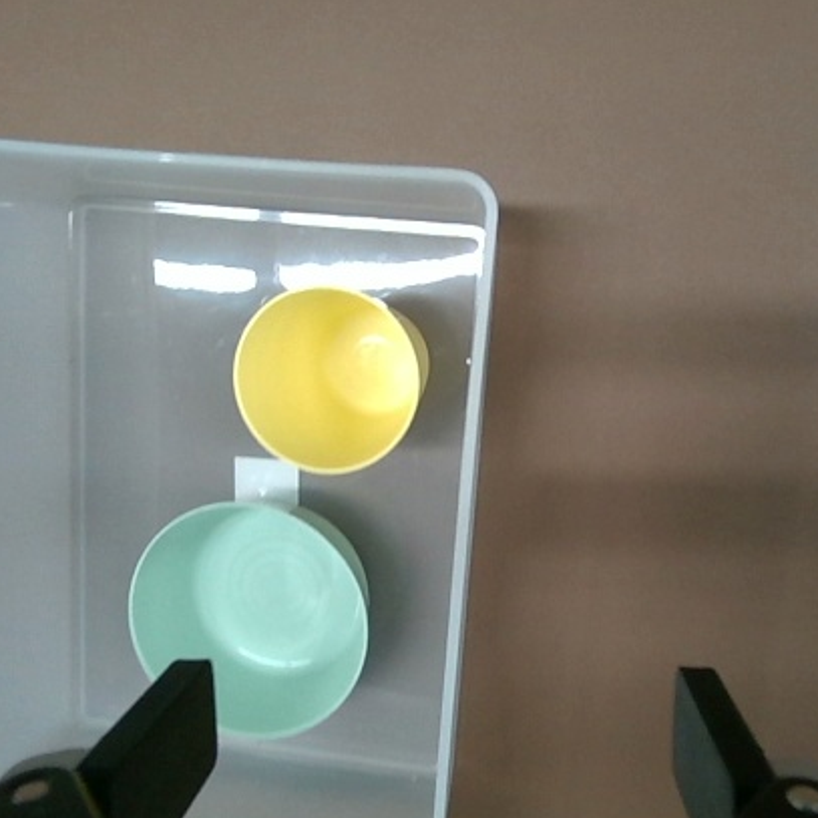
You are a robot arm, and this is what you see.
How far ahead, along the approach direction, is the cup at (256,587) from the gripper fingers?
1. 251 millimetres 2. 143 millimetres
1.
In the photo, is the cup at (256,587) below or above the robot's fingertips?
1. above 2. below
1.
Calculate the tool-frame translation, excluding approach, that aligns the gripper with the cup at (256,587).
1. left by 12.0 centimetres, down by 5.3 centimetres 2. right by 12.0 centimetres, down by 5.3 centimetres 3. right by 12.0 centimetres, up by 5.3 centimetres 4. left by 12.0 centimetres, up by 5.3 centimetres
1.
